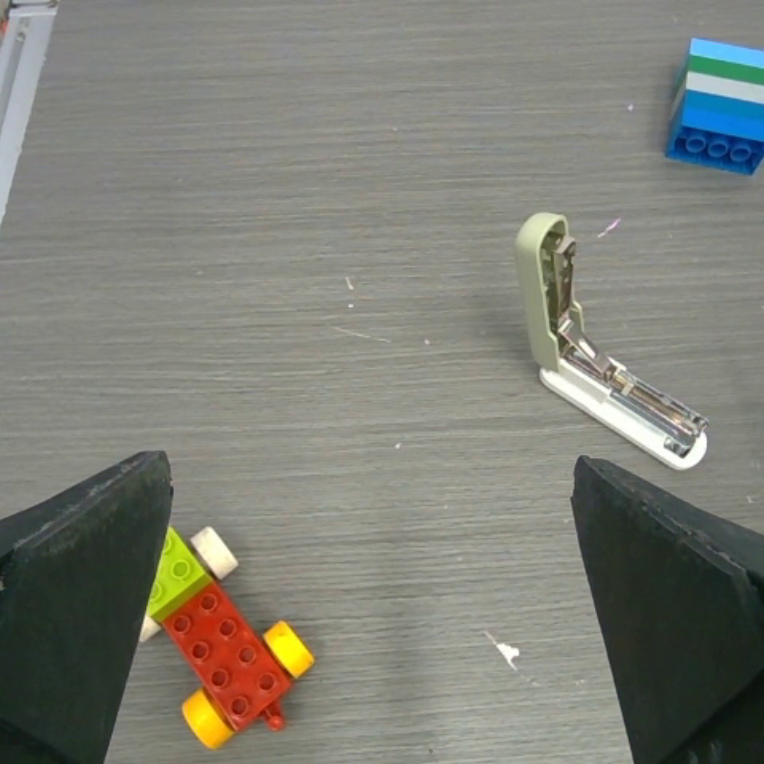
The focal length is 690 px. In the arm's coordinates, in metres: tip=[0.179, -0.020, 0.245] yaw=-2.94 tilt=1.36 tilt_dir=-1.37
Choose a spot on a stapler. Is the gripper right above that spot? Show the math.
Stapler: at (586, 374)
Where the gripper would land: (373, 630)
Error right in the picture ~ 0.121 m
Error up in the picture ~ 0.134 m
Picture right, in the arm's axes = (cos(yaw), sin(yaw)) = (cos(-2.94), sin(-2.94)) = (-0.980, -0.200)
Picture up, in the arm's axes = (-sin(yaw), cos(yaw)) = (0.200, -0.980)
Move = error right * picture right + error up * picture up = 0.121 * (-0.980, -0.200) + 0.134 * (0.200, -0.980) = (-0.092, -0.156) m
Goal = tip + move = (0.179, -0.020) + (-0.092, -0.156) = (0.087, -0.176) m
Distance to move = sqrt((-0.092)**2 + (-0.156)**2) = 0.181 m
Lined up (within 0.02 m)? 0.181 >= 0.02, so no
